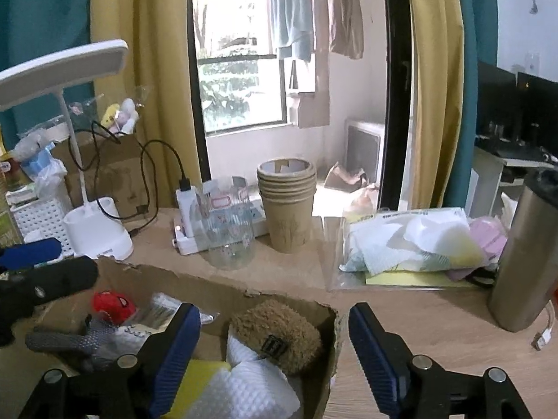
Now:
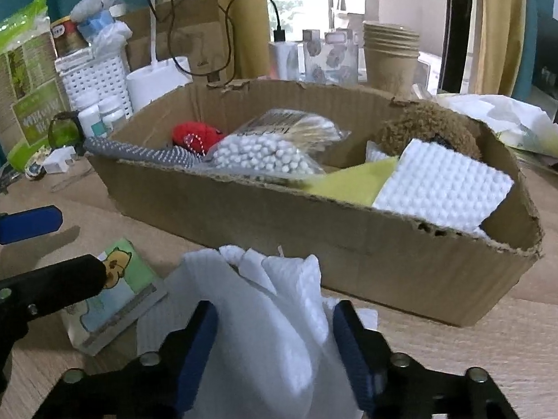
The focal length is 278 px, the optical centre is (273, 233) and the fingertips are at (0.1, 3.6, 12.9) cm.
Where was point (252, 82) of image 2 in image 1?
[143, 265]
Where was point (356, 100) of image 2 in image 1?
[218, 290]
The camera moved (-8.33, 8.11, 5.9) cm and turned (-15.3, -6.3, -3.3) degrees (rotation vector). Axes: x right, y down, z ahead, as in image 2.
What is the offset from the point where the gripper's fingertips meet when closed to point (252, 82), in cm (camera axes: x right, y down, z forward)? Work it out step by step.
In image 1: (143, 265)
Lens distortion: too large to triangulate
Depth by eye ≈ 20.3 cm
Right of the camera ≈ -1.7 cm
Down from the camera ≈ -12.3 cm
From the fingertips = (right, down, depth) − fingertips = (-1.7, -12.3, 20.3) − (0.1, 3.6, 12.9) = (-1.8, -15.9, 7.4) cm
If I closed now, would that point be between the fingertips? no
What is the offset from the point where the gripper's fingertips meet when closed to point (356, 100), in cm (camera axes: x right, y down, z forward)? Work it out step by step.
In image 1: (218, 290)
Lens distortion: too large to triangulate
Depth by eye ≈ 17.9 cm
Right of the camera ≈ 6.1 cm
Down from the camera ≈ -9.6 cm
From the fingertips = (right, down, depth) − fingertips = (6.1, -9.6, 17.9) − (0.1, 3.6, 12.9) = (6.0, -13.2, 5.0) cm
If I closed now, would that point be between the fingertips? no
